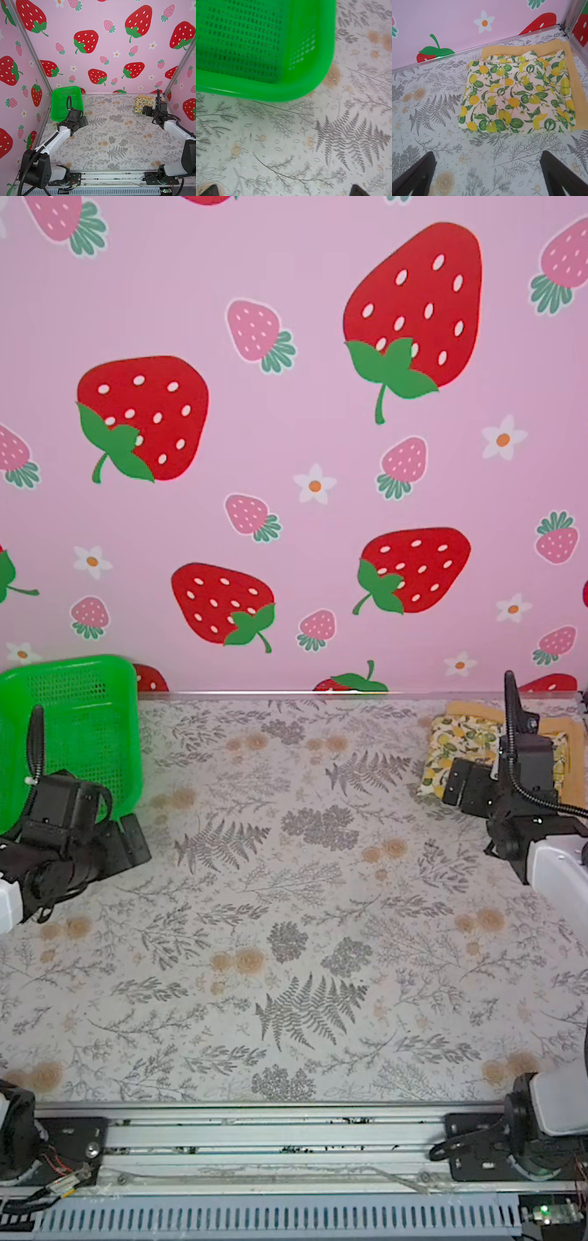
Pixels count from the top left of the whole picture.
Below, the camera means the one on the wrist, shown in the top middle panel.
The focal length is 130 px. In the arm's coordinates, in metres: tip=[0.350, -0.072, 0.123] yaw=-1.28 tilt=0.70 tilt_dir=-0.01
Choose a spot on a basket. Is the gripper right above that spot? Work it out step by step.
Basket: pixel (244, 91)
Spot straight below the gripper: (268, 164)
Offset right in the picture ≈ -0.034 m
Offset up in the picture ≈ 0.072 m
Picture right, in the arm's axes = (cos(yaw), sin(yaw)) = (cos(-1.28), sin(-1.28)) = (0.287, -0.958)
Picture up, in the arm's axes = (-sin(yaw), cos(yaw)) = (0.958, 0.287)
Move = offset right · picture right + offset up · picture up = -0.034 · (0.287, -0.958) + 0.072 · (0.958, 0.287) = (0.059, 0.053) m
Target = tip + move = (0.350, -0.072) + (0.059, 0.053) = (0.409, -0.019) m
Distance to move = √(0.059² + 0.053²) = 0.079 m
Lined up (within 0.02 m)? 0.079 ≥ 0.02, so no
